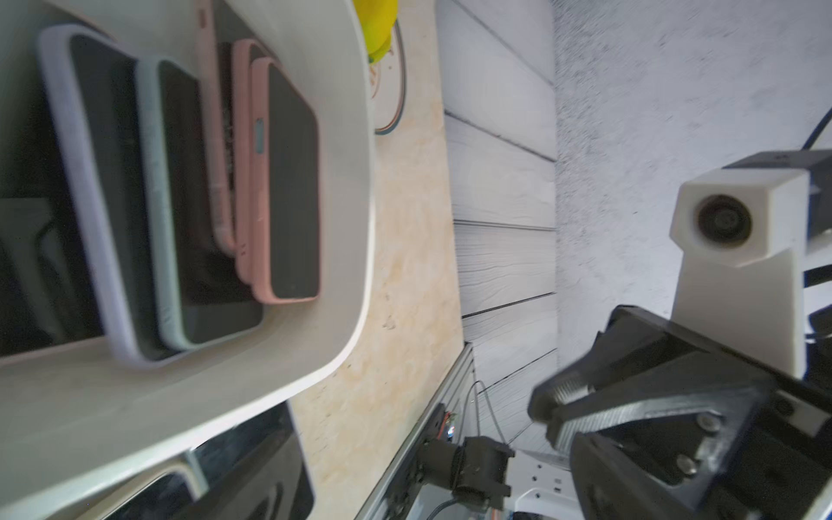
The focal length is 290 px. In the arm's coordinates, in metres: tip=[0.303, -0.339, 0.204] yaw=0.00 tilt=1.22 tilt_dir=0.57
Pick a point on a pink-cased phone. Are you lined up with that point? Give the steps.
Pink-cased phone: pixel (247, 49)
Going straight down, the gripper lands at: (174, 384)
Offset right in the picture ≈ 0.015 m
Offset up in the picture ≈ 0.178 m
Picture right, in the arm's axes = (cos(yaw), sin(yaw)) = (cos(0.00), sin(0.00)) = (1.000, 0.000)
Picture up, in the arm's axes = (-sin(yaw), cos(yaw)) = (0.000, 1.000)
Move = offset right × picture right + offset up × picture up = 0.015 × (1.000, 0.000) + 0.178 × (0.000, 1.000) = (0.015, 0.178) m
New position = tip + move = (0.303, -0.339) + (0.015, 0.178) = (0.318, -0.161) m
Length of the move = √(0.015² + 0.178²) = 0.179 m
Lined up (within 0.02 m)? 0.179 ≥ 0.02, so no
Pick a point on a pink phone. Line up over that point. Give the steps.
Pink phone: pixel (284, 163)
Going straight down, the gripper lands at: (174, 384)
Offset right in the picture ≈ 0.045 m
Offset up in the picture ≈ 0.126 m
Picture right, in the arm's axes = (cos(yaw), sin(yaw)) = (cos(0.00), sin(0.00)) = (1.000, 0.000)
Picture up, in the arm's axes = (-sin(yaw), cos(yaw)) = (0.000, 1.000)
Move = offset right × picture right + offset up × picture up = 0.045 × (1.000, 0.000) + 0.126 × (0.000, 1.000) = (0.045, 0.126) m
New position = tip + move = (0.303, -0.339) + (0.045, 0.126) = (0.348, -0.213) m
Length of the move = √(0.045² + 0.126²) = 0.134 m
Lined up to begin with (within 0.02 m)? 0.134 ≥ 0.02, so no
